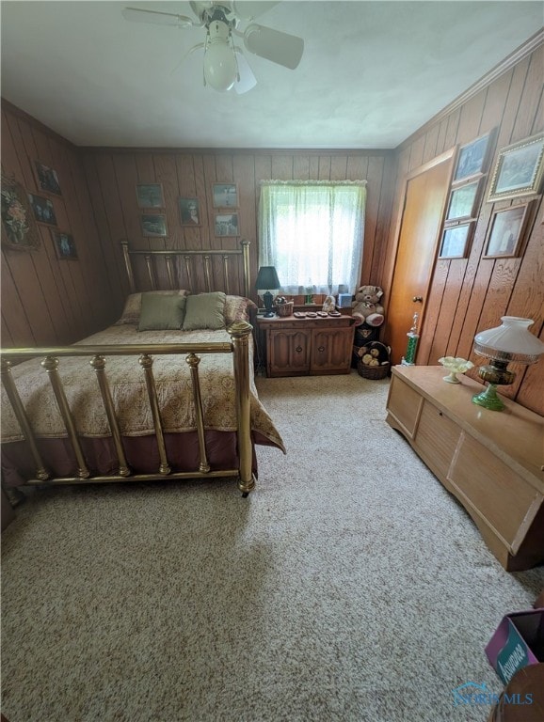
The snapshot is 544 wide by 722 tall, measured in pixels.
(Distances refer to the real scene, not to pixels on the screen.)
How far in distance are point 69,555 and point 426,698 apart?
1495mm

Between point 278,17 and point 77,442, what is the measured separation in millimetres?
2425

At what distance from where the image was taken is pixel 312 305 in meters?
3.24

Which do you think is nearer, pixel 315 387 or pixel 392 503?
pixel 392 503

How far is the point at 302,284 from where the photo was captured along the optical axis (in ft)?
10.4

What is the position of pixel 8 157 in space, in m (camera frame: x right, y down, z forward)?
(-2.00, -1.55, 1.96)

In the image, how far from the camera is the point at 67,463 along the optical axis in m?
1.44

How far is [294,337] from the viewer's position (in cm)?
291

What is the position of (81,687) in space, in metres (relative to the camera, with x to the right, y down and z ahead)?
(-0.62, 1.06, 0.83)

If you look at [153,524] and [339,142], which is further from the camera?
[339,142]

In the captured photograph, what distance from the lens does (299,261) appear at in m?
3.07

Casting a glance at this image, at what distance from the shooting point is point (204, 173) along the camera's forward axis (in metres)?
2.82

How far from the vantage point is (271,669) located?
87 centimetres

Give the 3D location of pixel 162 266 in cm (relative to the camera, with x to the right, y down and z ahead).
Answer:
(-130, -112, 306)

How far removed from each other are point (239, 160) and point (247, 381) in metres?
2.77

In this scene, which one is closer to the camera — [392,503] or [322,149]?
[392,503]

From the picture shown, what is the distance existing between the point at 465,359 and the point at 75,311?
140 inches

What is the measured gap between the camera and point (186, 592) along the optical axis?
1069mm

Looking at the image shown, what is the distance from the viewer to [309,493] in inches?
60.4

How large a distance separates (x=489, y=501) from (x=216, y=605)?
1296 millimetres

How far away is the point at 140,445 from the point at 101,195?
2912mm
